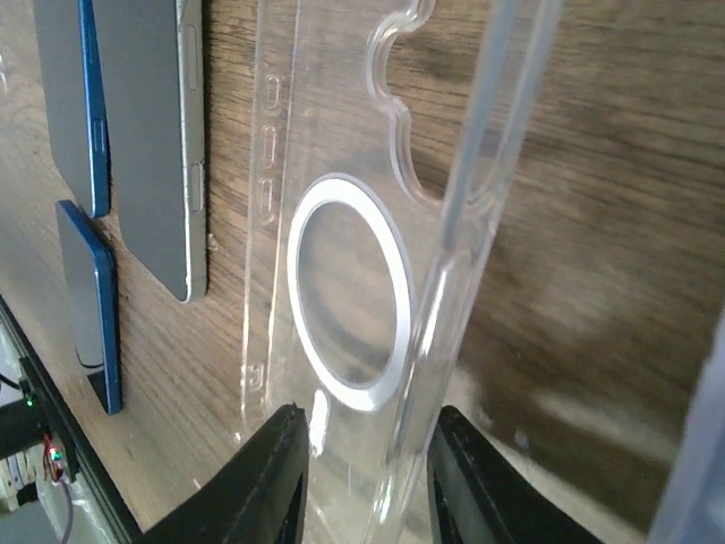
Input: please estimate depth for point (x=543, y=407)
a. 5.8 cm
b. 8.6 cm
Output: b
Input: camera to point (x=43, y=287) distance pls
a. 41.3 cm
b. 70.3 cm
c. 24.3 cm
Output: a
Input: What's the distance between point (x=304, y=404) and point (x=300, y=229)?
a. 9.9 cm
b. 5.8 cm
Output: b
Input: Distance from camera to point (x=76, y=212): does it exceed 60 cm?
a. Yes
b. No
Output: b
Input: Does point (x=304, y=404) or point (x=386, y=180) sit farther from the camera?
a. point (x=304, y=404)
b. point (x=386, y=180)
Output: a
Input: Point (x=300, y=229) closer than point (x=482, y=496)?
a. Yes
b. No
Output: b
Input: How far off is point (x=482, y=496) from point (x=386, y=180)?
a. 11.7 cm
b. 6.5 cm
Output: b
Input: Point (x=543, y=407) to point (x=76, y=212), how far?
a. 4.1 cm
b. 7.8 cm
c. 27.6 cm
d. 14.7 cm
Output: c
